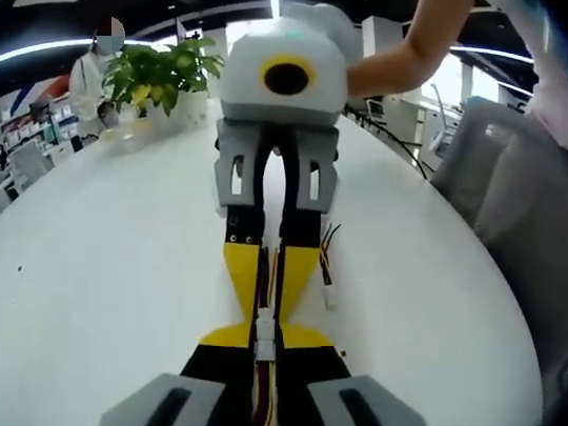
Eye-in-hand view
(1) Point to the joined connectors.
Solution: [266, 333]
(2) In this picture, how far from the camera is point [325, 133]? Answer in millimetres.
Solution: 144 millimeters
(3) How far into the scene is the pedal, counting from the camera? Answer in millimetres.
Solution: I can't spot any pedal.
(4) Taking 4400 millimeters as the threshold, is point [389, 142] beyond it from the camera?
Solution: no
